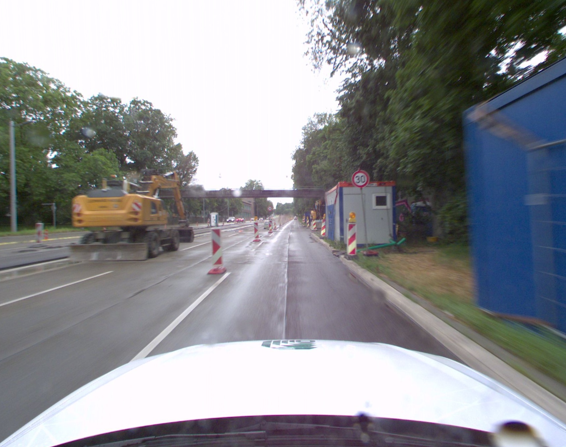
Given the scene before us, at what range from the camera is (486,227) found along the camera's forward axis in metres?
4.24

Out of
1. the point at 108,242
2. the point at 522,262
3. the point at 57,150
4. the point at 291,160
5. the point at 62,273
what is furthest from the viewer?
the point at 291,160

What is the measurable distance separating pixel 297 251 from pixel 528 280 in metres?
11.2

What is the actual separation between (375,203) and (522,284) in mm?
10827

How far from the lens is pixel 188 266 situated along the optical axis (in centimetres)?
1031

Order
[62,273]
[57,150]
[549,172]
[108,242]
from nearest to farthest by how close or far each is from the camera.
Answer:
[549,172], [62,273], [108,242], [57,150]

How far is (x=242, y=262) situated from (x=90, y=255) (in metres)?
5.65

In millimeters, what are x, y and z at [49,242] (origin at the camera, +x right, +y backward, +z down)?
(-15184, -21396, 1193)

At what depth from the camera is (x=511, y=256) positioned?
12.5 ft

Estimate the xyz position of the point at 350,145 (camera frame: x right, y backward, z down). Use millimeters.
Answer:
(4685, -22744, -5355)

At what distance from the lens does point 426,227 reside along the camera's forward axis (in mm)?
16518

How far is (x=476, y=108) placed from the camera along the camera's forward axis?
425cm

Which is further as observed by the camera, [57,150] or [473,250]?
[57,150]

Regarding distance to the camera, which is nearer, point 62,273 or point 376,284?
point 376,284

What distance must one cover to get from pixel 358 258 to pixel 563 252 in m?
7.59

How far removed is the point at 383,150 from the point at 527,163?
10904mm

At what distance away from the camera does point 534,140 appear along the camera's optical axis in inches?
130

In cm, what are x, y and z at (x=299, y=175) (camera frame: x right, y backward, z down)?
(333, -6521, -957)

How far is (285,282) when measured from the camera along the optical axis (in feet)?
25.0

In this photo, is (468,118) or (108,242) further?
(108,242)

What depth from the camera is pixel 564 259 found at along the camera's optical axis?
304cm

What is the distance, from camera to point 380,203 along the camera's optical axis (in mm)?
14288

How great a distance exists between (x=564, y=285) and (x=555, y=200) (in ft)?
2.62
